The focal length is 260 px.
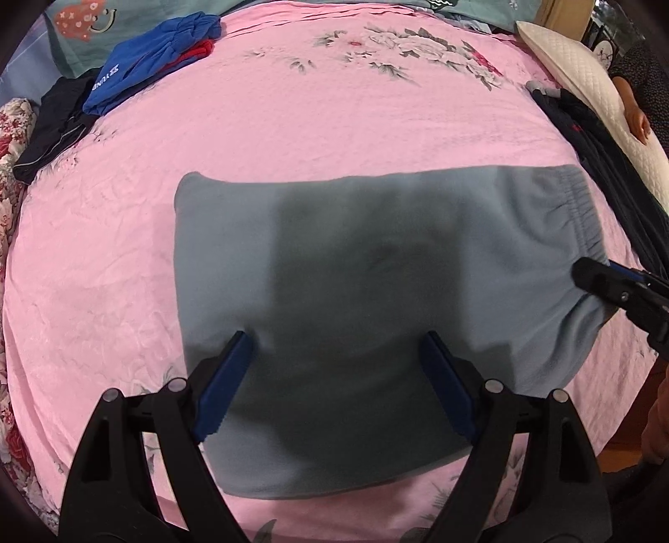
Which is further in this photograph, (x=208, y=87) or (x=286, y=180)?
(x=208, y=87)

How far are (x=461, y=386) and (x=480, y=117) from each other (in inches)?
10.85

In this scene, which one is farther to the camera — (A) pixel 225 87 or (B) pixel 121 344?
(A) pixel 225 87

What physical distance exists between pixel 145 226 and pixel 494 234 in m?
0.256

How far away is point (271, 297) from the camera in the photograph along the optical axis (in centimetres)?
13.2

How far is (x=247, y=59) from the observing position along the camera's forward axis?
239mm

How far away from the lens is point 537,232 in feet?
0.484

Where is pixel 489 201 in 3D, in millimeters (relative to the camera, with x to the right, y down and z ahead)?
(107, -45, 150)

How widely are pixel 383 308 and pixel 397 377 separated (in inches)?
1.47

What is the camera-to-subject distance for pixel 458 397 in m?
0.075

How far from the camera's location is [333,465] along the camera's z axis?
0.344 ft

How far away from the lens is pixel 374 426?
0.366 ft

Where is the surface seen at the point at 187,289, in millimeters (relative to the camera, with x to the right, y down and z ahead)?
(-85, 13, 133)

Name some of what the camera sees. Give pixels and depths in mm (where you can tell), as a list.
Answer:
- white quilted pillow [594,88]
- dark garment [54,125]
- pink bed sheet [293,125]: 195 mm
- elastic waistband [581,217]

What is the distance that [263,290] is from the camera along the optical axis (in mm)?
133

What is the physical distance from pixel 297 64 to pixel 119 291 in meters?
0.296

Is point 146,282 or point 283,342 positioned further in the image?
point 146,282

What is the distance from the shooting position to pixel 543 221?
151 mm
